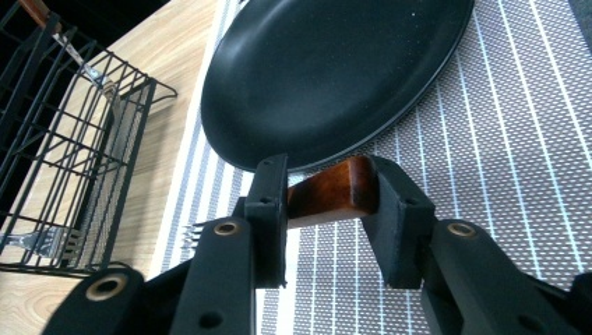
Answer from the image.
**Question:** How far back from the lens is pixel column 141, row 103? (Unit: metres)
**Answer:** Approx. 0.368 m

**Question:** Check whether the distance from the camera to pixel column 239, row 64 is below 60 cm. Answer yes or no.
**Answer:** Yes

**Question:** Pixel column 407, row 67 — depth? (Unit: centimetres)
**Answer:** Approx. 17.3 cm

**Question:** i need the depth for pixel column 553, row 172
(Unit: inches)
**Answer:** Approx. 5.0 in

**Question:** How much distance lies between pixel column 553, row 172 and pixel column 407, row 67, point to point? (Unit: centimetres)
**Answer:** Approx. 8.8 cm

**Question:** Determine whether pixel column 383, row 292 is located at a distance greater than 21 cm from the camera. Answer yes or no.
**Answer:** No

